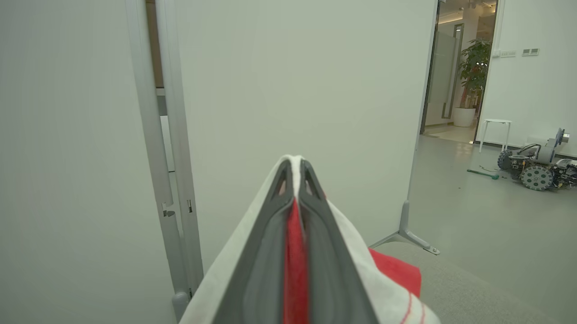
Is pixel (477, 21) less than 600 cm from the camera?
Yes.
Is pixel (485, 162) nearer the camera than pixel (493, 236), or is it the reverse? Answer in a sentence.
The closer one is pixel (493, 236).
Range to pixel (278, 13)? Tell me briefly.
Depth: 54.7 cm.
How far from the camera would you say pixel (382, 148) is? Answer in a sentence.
Pixel (382, 148) sits about 88.4 cm away.
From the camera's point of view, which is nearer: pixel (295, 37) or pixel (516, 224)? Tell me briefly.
Closer: pixel (295, 37)
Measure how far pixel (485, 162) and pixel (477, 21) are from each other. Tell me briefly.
277.2 cm
